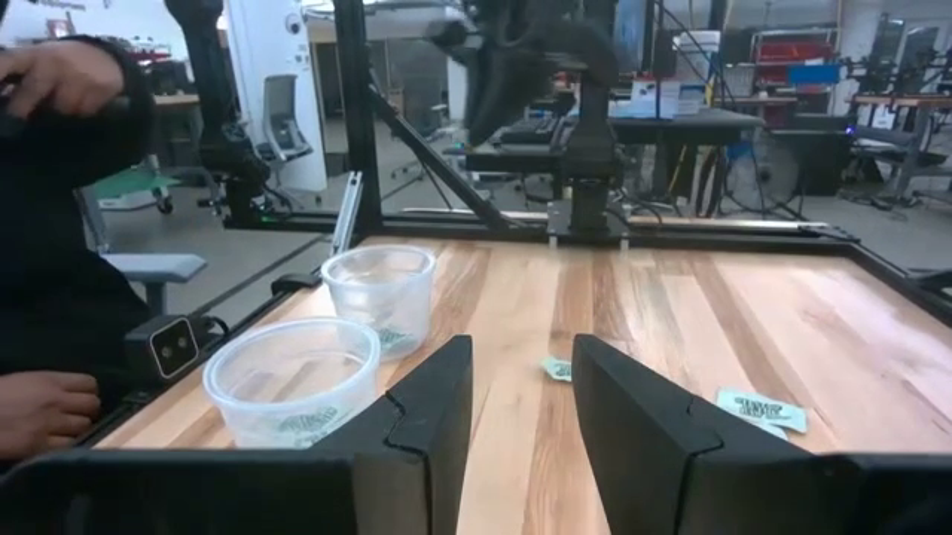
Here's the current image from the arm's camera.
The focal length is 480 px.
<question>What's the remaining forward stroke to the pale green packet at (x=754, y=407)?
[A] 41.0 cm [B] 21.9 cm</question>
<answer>[B]</answer>
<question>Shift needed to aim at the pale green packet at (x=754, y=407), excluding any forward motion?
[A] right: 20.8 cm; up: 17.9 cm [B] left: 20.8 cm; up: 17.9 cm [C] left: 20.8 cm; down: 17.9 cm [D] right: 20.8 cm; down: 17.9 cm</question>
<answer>[D]</answer>
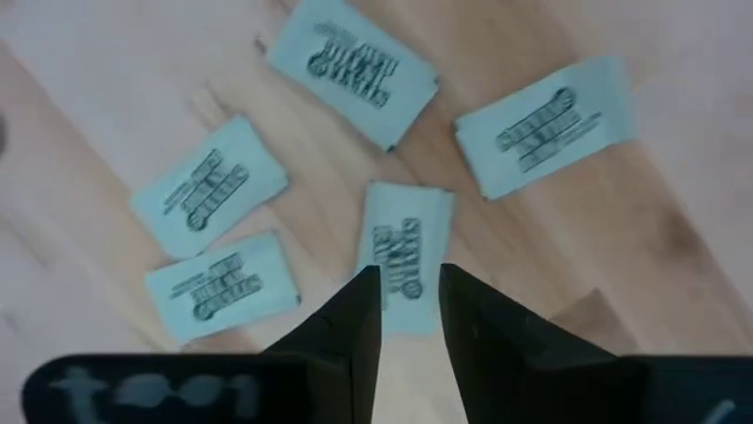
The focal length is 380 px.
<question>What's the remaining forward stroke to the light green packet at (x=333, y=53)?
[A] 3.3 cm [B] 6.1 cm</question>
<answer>[B]</answer>
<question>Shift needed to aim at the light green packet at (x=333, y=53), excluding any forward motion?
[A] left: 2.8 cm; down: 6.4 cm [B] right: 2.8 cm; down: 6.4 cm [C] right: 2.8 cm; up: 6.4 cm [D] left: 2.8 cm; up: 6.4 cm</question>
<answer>[D]</answer>
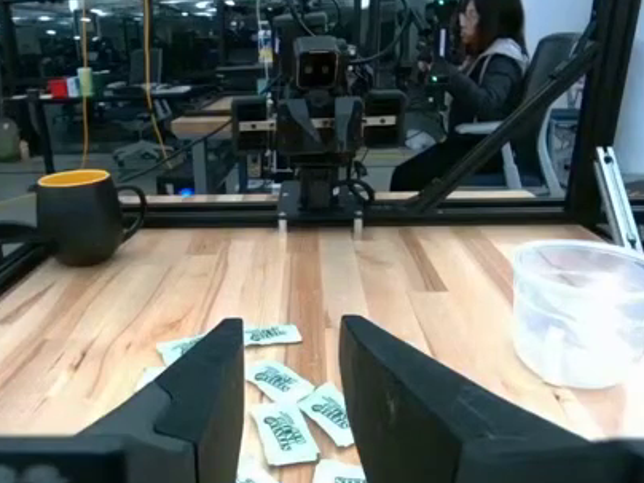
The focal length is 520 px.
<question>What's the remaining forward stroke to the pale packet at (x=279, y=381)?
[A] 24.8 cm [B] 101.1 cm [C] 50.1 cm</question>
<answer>[A]</answer>
